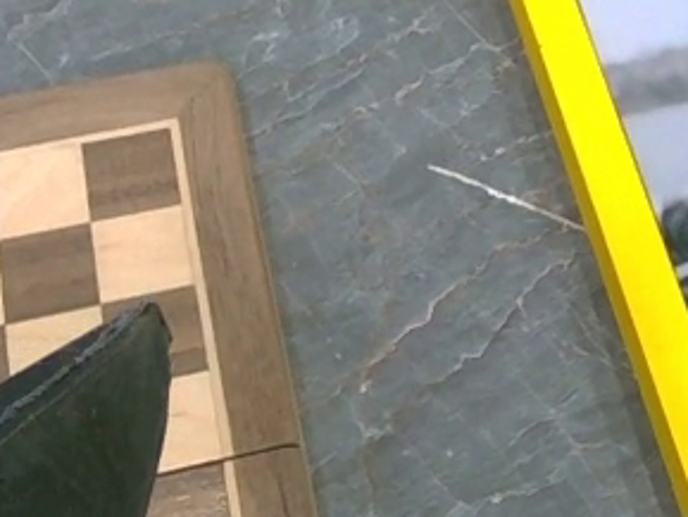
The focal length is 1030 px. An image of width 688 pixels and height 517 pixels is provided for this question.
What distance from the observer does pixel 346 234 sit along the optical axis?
38.2 cm

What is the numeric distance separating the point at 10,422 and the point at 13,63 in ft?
1.09

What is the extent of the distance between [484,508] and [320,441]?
0.196 feet

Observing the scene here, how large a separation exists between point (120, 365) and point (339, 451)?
232 mm

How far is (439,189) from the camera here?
386 millimetres

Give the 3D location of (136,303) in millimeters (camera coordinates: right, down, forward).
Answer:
(-66, 14, 350)

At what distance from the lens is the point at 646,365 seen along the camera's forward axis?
1.131ft

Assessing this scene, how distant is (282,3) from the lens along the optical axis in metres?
0.41

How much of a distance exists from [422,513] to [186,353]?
94mm

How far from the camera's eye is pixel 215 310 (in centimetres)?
34.8

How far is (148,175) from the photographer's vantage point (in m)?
0.37

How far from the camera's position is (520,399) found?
35.9cm

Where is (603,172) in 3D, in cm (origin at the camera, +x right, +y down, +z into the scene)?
(9.5, -3.1, 36.8)

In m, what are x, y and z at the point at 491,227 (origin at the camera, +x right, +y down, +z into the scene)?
(0.056, -0.012, 0.380)

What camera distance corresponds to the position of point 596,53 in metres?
0.39

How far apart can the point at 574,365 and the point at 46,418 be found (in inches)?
10.88

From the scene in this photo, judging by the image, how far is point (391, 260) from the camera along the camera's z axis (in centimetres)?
37.7

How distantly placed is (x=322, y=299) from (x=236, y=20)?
0.12 meters
